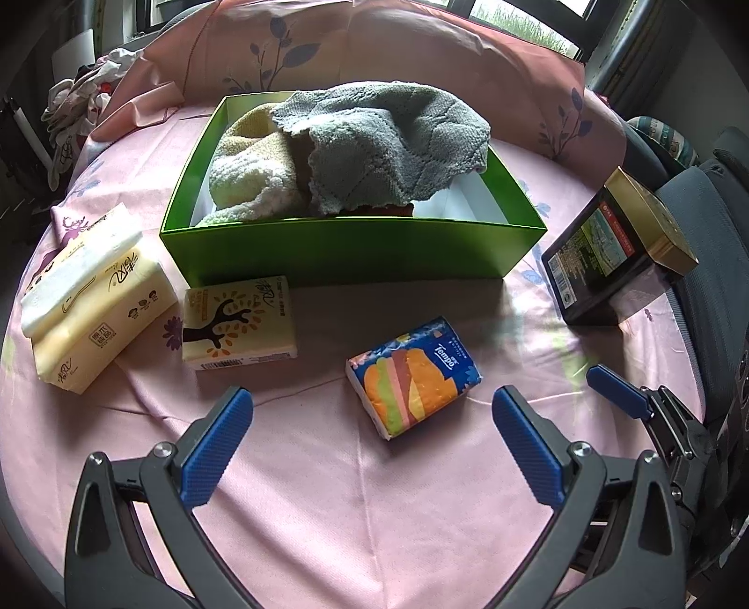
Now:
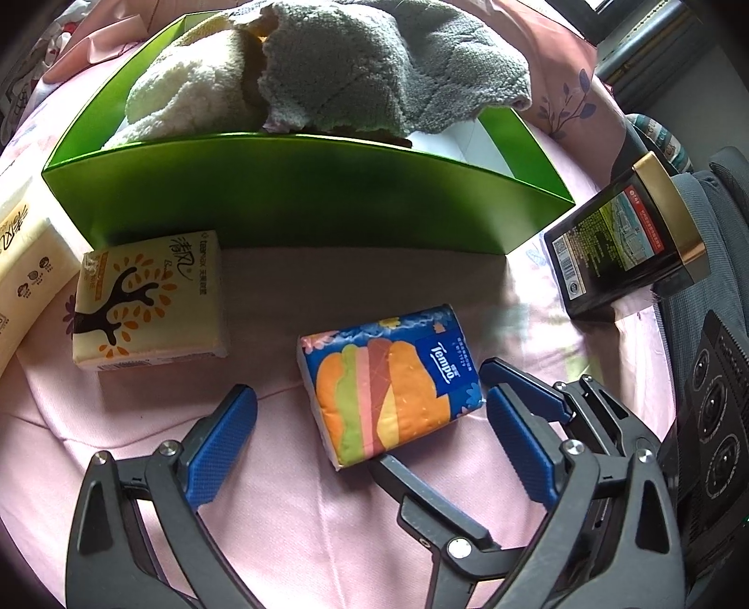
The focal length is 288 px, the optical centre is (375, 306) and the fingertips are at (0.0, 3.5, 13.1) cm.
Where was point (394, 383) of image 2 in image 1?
[414, 376]
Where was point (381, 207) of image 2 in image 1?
[396, 255]
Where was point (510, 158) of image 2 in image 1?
[499, 197]
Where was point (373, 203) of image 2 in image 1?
[390, 253]
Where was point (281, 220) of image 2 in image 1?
[329, 268]
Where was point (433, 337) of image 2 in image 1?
[434, 341]
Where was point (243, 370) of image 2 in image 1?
[308, 366]
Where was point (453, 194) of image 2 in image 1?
[447, 241]
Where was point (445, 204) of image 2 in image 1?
[442, 248]
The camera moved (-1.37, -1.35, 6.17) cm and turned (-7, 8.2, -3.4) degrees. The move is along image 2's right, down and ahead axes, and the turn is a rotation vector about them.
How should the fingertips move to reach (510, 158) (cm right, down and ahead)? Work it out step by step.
Same point in image 1: (499, 197)
Lens distortion: too large to triangulate
Estimated depth ≈ 18.3 cm
Right of the camera ≈ 10.4 cm
Down from the camera ≈ -11.4 cm
From the fingertips = (right, down, depth) − fingertips = (10.4, -11.4, 18.3) − (0.0, 3.5, 13.1) = (10.4, -14.9, 5.2) cm
Would the fingertips close on that exact spot? no
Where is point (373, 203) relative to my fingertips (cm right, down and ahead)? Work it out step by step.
Same point in image 1: (390, 253)
Lens distortion: small
With the camera's turn undone = (390, 253) rotated by (7, -8.2, 3.4) degrees = (353, 215)
Disparity in x = 353 − 373 = -20 px
Pixels from centre = 353 − 375 = -22 px
Depth = (focal length × move right − pixels from centre × move ahead) / disparity = (288 × (-1.37) − (-22) × 6.17) / (-20) = (-394.56 − (-135.74)) / (-20) = -258.82 / (-20) = 12.9 cm
Right of the camera ≈ -0.1 cm
Down from the camera ≈ -4.8 cm
From the fingertips = (right, down, depth) − fingertips = (-0.1, -4.8, 12.9) − (0.0, 3.5, 13.1) = (-0.1, -8.3, -0.2) cm
Would the fingertips close on that exact spot? no
